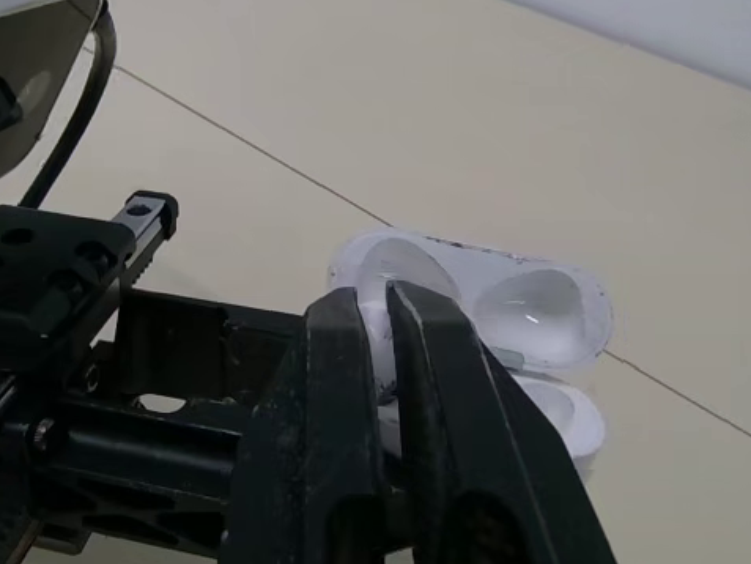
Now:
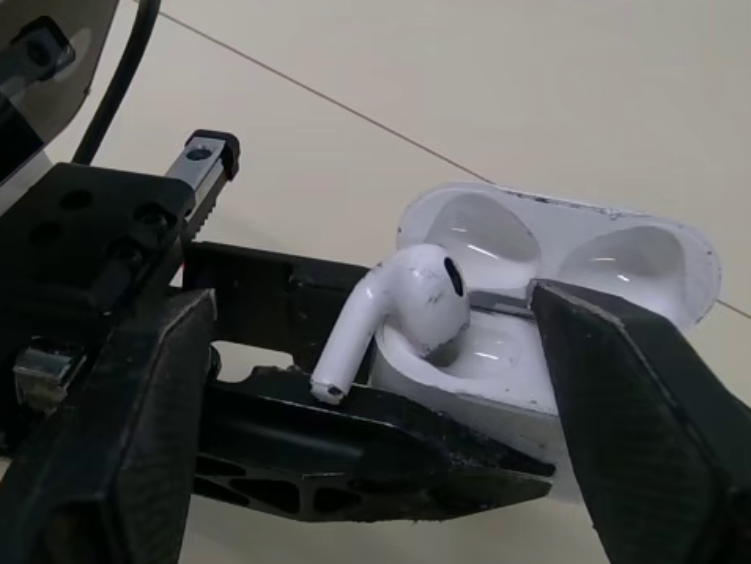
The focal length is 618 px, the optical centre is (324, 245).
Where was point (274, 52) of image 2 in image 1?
[228, 109]
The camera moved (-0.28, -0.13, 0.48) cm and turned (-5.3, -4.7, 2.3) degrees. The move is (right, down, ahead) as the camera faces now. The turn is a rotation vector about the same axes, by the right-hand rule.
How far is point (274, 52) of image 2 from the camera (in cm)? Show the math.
Same point in image 1: (228, 109)
Lens distortion: small
Corrected for the turn = (228, 109) rotated by (5.3, 4.7, -2.3) degrees = (271, 52)
Shift in x = 271 − 274 = -3 px, too small to triangulate
Depth ≈ 38.6 cm
